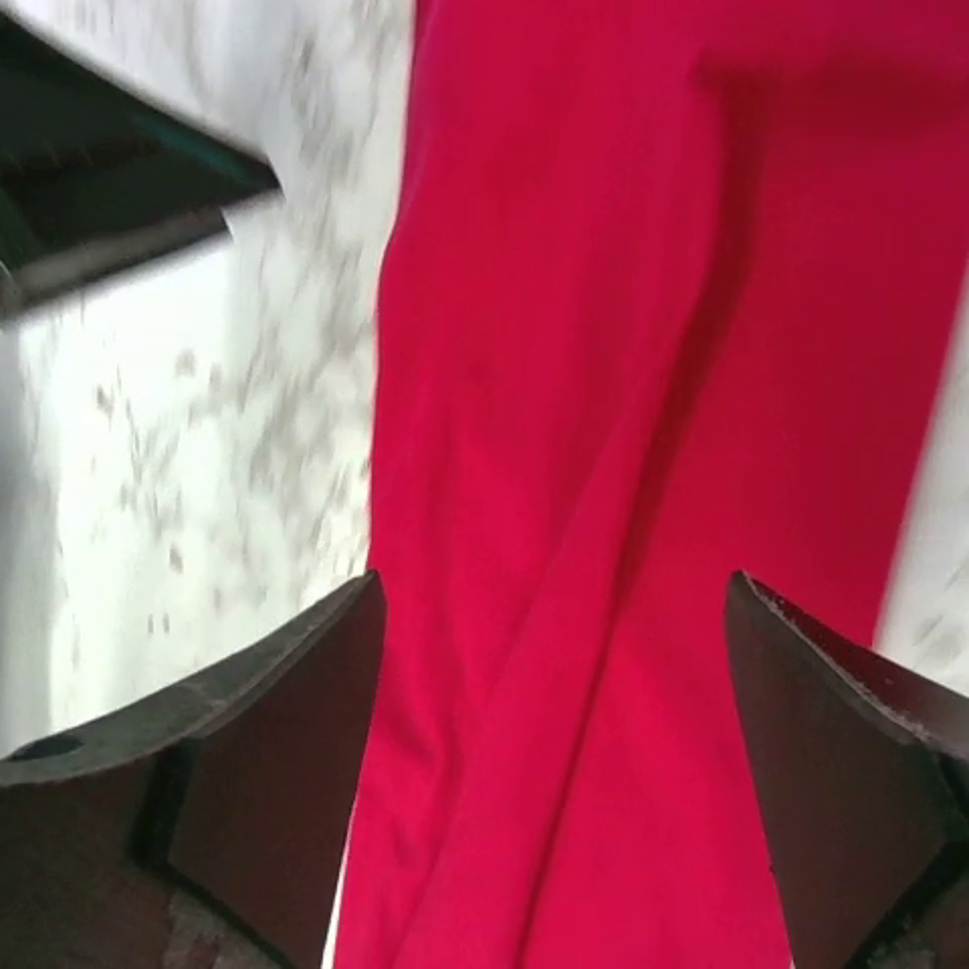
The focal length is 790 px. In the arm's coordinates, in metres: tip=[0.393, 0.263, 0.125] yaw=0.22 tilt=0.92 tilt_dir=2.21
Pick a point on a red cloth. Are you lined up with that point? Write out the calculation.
Red cloth: at (679, 253)
Going straight down, the gripper lands at: (715, 537)
Gap right in the picture ≈ -0.009 m
Gap up in the picture ≈ 0.086 m
Picture right, in the arm's axes = (cos(yaw), sin(yaw)) = (cos(0.22), sin(0.22)) = (0.976, 0.218)
Picture up, in the arm's axes = (-sin(yaw), cos(yaw)) = (-0.218, 0.976)
Move = gap right · picture right + gap up · picture up = -0.009 · (0.976, 0.218) + 0.086 · (-0.218, 0.976) = (-0.028, 0.082) m
New position = tip + move = (0.393, 0.263) + (-0.028, 0.082) = (0.365, 0.345) m
Length of the move = √((-0.028)² + 0.082²) = 0.087 m
Lined up (within 0.02 m)? 0.087 ≥ 0.02, so no
